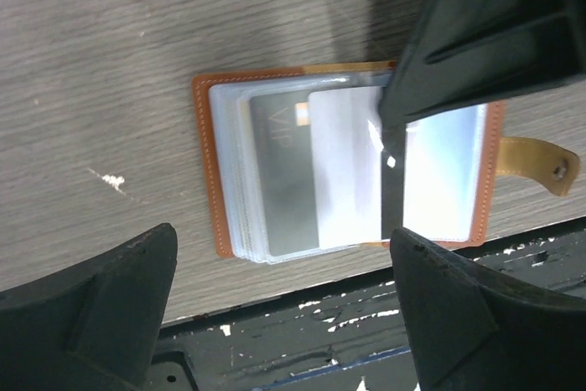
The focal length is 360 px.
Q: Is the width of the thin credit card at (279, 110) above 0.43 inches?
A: yes
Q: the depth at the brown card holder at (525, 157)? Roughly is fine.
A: roughly 7 inches
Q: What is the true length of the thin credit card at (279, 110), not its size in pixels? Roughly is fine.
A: roughly 3 inches
